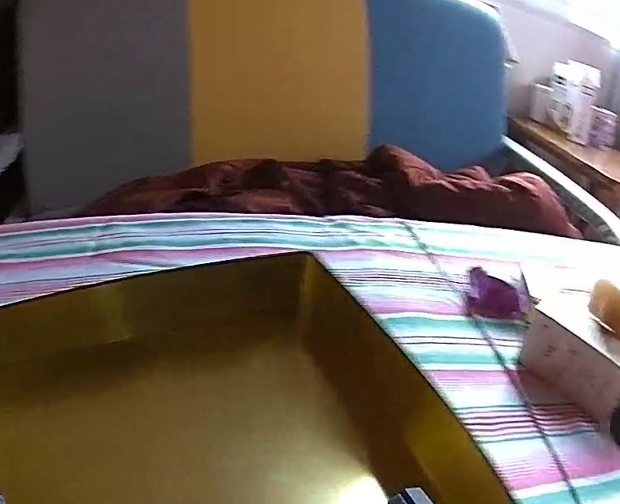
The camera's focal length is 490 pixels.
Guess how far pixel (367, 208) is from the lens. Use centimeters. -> 84.9 cm.
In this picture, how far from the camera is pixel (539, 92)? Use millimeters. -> 1405 mm.
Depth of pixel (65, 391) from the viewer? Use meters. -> 0.284 m.
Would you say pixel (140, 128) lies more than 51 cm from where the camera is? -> Yes.
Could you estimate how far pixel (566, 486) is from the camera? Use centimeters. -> 26.5 cm.
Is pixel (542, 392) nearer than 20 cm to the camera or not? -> No.
